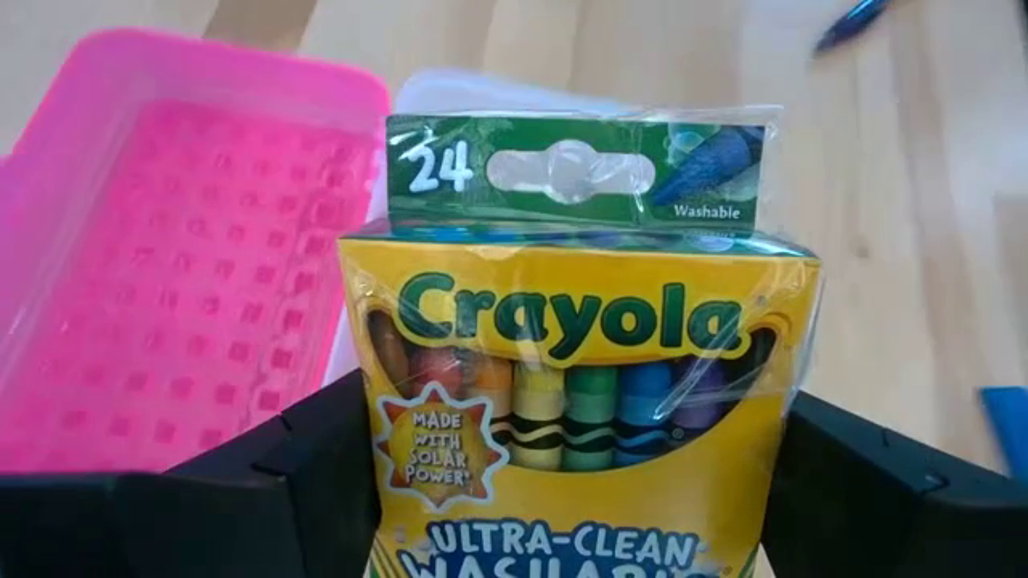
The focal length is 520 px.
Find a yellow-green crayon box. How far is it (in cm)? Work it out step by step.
Pixel: (583, 345)
Opposite edges: (358, 347), (807, 347)
Size in pixels = 807 − 358 = 449 px
True size ≈ 6.9 cm
Depth = focal length × true size / size in pixels = 520 × 6.9 / 449 = 8.0 cm
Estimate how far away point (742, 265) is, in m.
0.074
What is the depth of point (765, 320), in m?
0.076
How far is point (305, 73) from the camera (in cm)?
21.7
